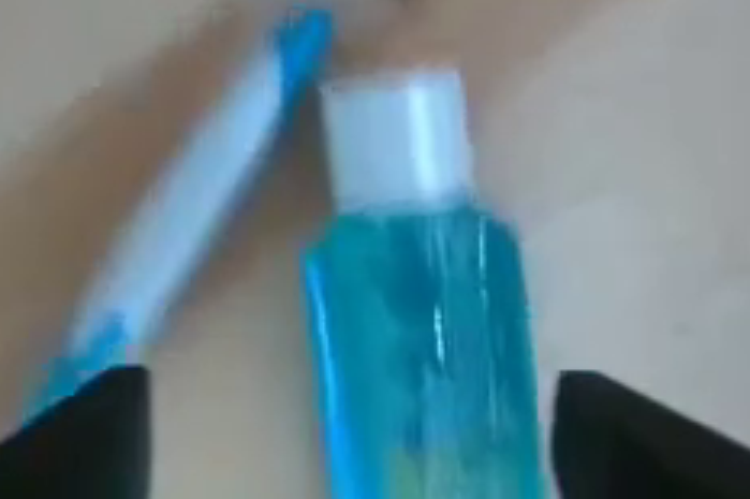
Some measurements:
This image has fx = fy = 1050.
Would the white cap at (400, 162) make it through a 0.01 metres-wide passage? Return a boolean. False
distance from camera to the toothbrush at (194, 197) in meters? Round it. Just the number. 0.17
